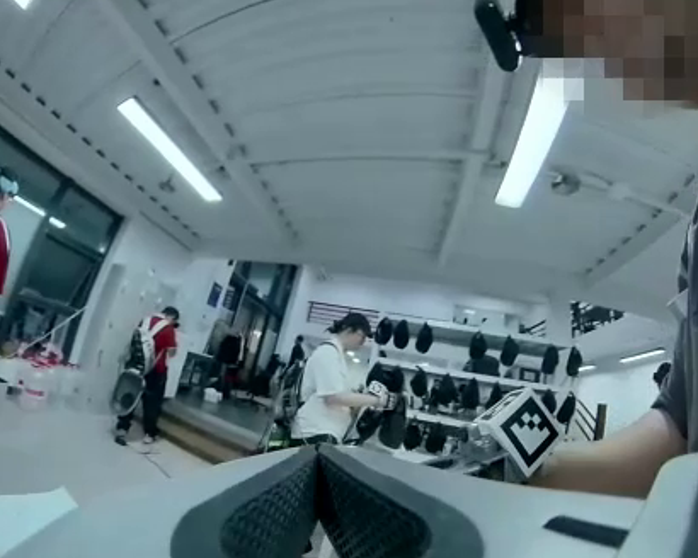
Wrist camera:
1. How far does the camera sit from the surface at (261, 422)?
A. 4.9 meters
B. 2.2 meters
C. 3.3 meters
C
2. Judging from the image, how far is the surface at (322, 242) from the surface at (508, 346)?
A. 12.1 meters
B. 2.5 meters
C. 5.5 meters
D. 1.2 meters
B
3. I'm trying to tell which is farther from the camera, the surface at (234, 291) or the surface at (75, 295).
A. the surface at (234, 291)
B. the surface at (75, 295)
A
4. How far away from the viewer does the surface at (79, 262) sit?
A. 2.3 meters
B. 3.4 meters
A
5. Say which is more distant from the camera: the surface at (508, 346) or the surface at (322, 242).
A. the surface at (322, 242)
B. the surface at (508, 346)
A
6. Distance of the surface at (75, 295) relative to the surface at (99, 305)?
A. 0.3 meters
B. 0.5 meters
C. 0.2 meters
B
7. Kindly provide the distance between the surface at (261, 422) and the surface at (79, 262).
A. 3.4 meters
B. 6.6 meters
C. 12.5 meters
A
8. depth from camera for the surface at (99, 305)
A. 1.4 meters
B. 2.3 meters
C. 0.8 meters
D. 0.5 meters
B
